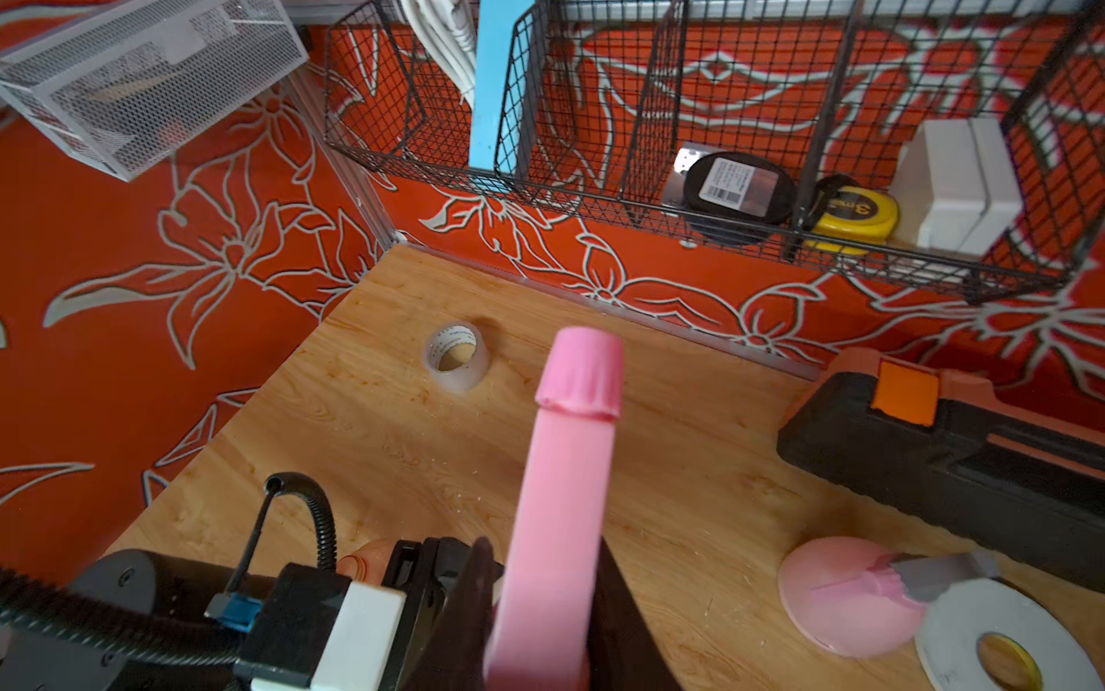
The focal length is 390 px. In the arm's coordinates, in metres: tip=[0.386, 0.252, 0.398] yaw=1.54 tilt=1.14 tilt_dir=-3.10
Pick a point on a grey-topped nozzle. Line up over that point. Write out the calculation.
Grey-topped nozzle: at (942, 568)
Going straight down, the gripper lands at: (543, 557)
Offset right in the picture ≈ 0.209 m
Offset up in the picture ≈ 0.024 m (measured parallel to the ground, though from here the point appears below the landing spot)
Picture right, in the arm's axes = (cos(yaw), sin(yaw)) = (cos(1.54), sin(1.54)) = (0.031, 1.000)
Picture up, in the arm's axes = (-sin(yaw), cos(yaw)) = (-1.000, 0.031)
Move = offset right * picture right + offset up * picture up = 0.209 * (0.031, 1.000) + 0.024 * (-1.000, 0.031) = (-0.018, 0.210) m
Target = tip + move = (0.386, 0.252) + (-0.018, 0.210) = (0.368, 0.462) m
Distance to move = sqrt((-0.018)^2 + 0.210^2) = 0.211 m
Lined up before moving (within 0.02 m)? 0.211 >= 0.02, so no
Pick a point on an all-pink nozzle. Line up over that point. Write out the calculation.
All-pink nozzle: at (568, 479)
Going straight down, the gripper lands at: (543, 557)
Offset right in the picture ≈ 0.011 m
Offset up in the picture ≈ 0.005 m
Picture right, in the arm's axes = (cos(yaw), sin(yaw)) = (cos(1.54), sin(1.54)) = (0.031, 1.000)
Picture up, in the arm's axes = (-sin(yaw), cos(yaw)) = (-1.000, 0.031)
Move = offset right * picture right + offset up * picture up = 0.011 * (0.031, 1.000) + 0.005 * (-1.000, 0.031) = (-0.005, 0.011) m
Target = tip + move = (0.386, 0.252) + (-0.005, 0.011) = (0.381, 0.263) m
Distance to move = sqrt((-0.005)^2 + 0.011^2) = 0.012 m
Lined up before moving (within 0.02 m)? 0.012 < 0.02, so yes
